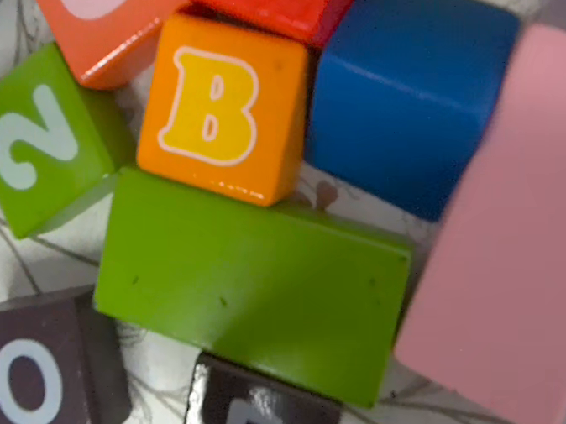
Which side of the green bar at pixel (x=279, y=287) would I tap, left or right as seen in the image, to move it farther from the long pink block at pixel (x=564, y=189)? right
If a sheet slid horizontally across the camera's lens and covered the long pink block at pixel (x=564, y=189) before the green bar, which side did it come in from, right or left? right
